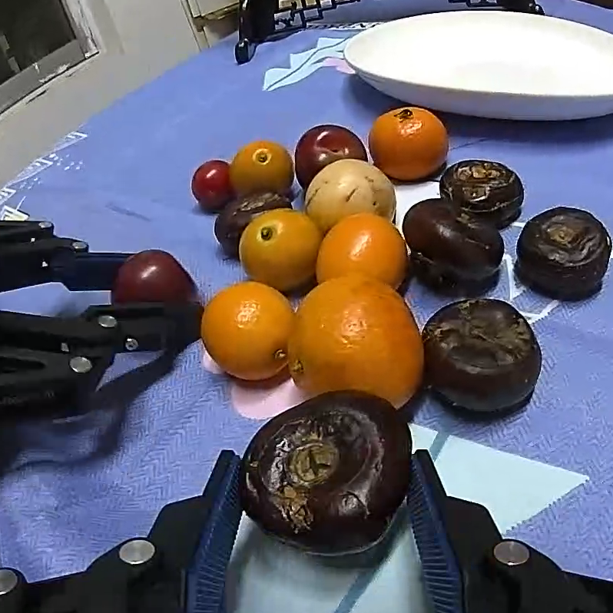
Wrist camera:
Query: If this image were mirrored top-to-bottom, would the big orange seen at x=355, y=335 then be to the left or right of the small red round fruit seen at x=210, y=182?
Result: right
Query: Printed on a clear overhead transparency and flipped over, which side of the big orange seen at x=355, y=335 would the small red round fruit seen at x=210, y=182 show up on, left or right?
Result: right
